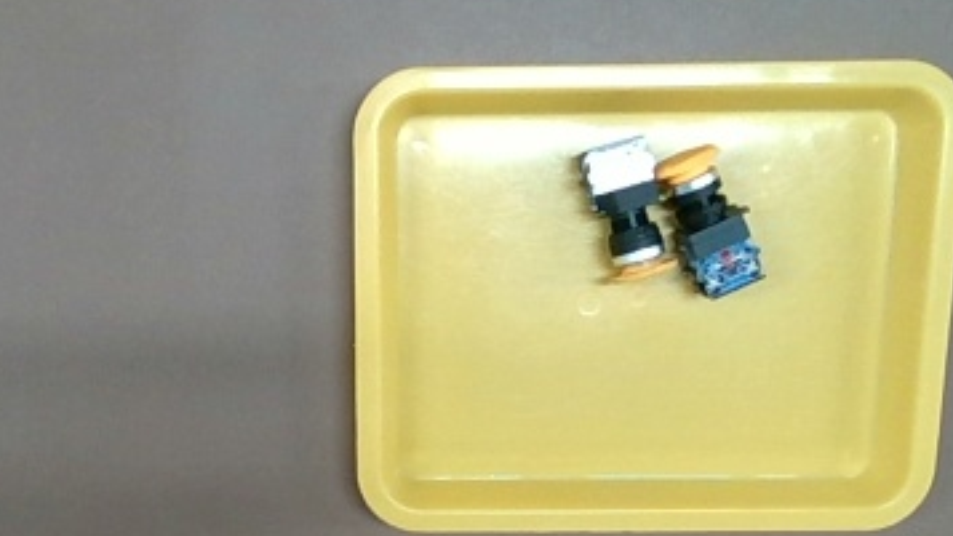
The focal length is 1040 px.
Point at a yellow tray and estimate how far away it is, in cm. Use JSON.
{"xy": [540, 393], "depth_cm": 61.8}
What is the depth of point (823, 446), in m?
0.62
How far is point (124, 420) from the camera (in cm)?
63.3
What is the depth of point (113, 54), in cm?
59.1
